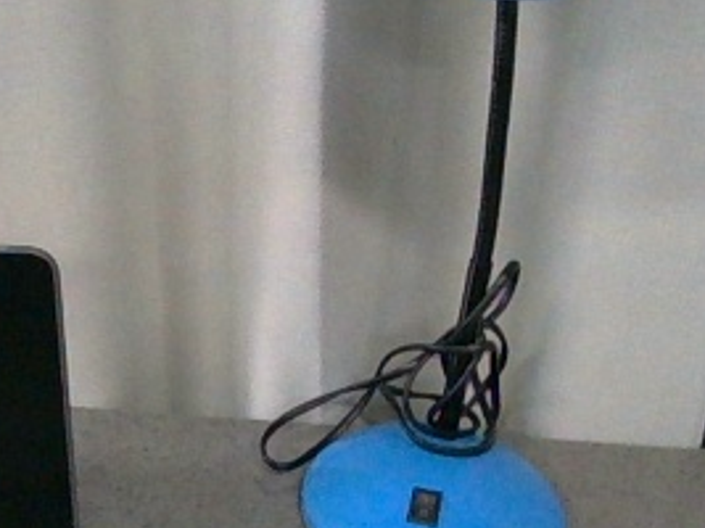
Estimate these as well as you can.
A string stretched from the point at (141, 302) to the point at (252, 444) would measure 0.11 meters.
A string stretched from the point at (421, 521) to the point at (619, 11) would measure 0.26 meters.
A string stretched from the point at (460, 447) to the point at (304, 328) would measure 0.11 meters.
The point at (252, 444) has a depth from the camera of 0.61 meters.
When the point at (421, 521) and the point at (141, 302) are compared by camera distance, the farther is the point at (141, 302).
The distance between the lens and the point at (35, 286) is 0.34 meters.
The depth of the point at (304, 328) is 0.61 meters.
